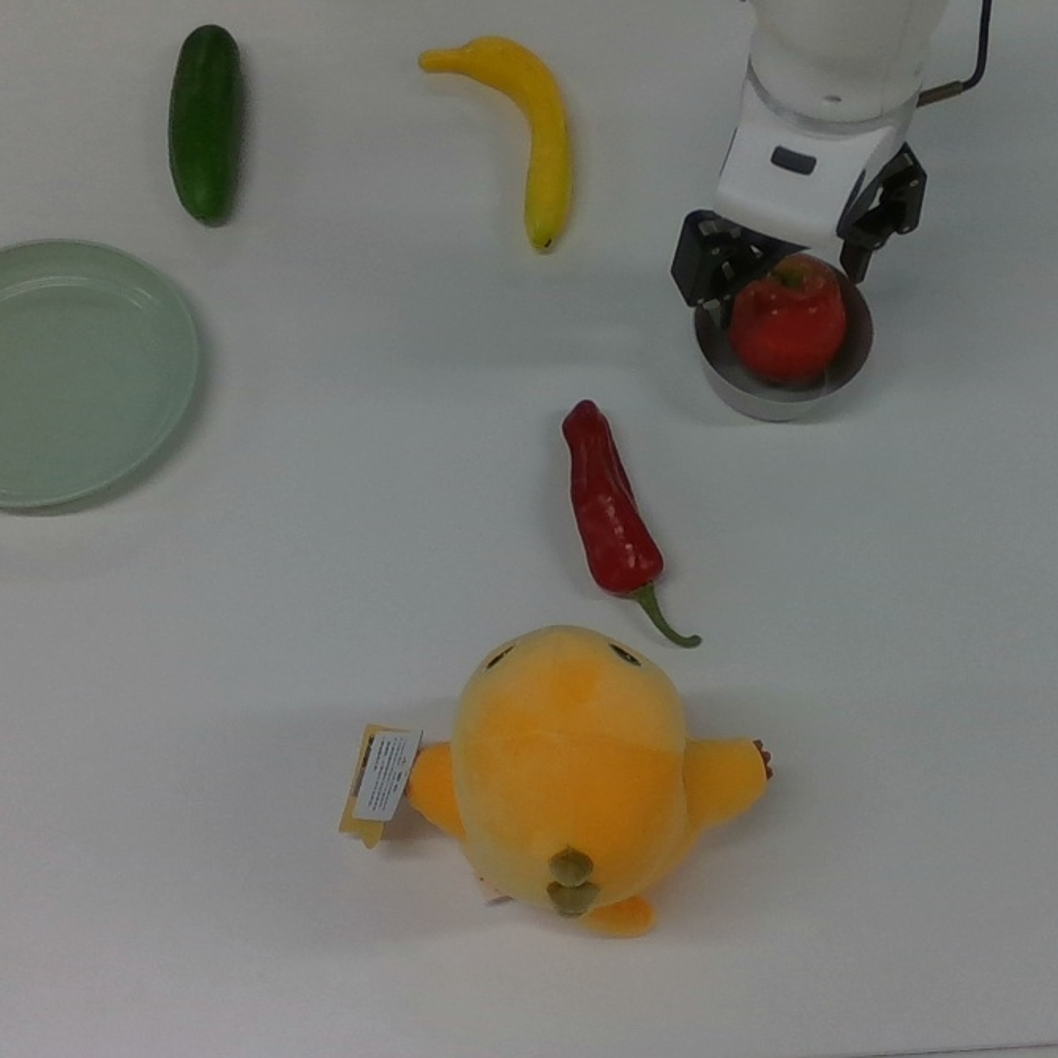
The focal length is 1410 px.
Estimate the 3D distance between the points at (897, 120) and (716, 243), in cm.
13.2
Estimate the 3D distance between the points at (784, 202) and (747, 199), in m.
0.018
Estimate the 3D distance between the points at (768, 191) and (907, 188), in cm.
16.4
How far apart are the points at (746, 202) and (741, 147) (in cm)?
2.8
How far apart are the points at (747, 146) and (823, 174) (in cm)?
4.0
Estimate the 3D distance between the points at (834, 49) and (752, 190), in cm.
8.0
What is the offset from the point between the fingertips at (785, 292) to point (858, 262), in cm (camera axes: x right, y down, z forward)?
4.3, -1.6, -1.7
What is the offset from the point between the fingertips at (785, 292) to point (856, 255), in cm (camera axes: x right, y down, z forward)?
4.2, -2.1, -1.7
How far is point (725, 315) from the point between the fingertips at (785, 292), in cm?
5.2
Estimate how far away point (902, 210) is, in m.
0.834
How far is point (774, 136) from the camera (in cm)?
69.1
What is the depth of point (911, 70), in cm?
66.9
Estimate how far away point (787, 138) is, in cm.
68.9
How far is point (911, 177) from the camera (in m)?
0.805
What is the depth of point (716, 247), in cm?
78.9
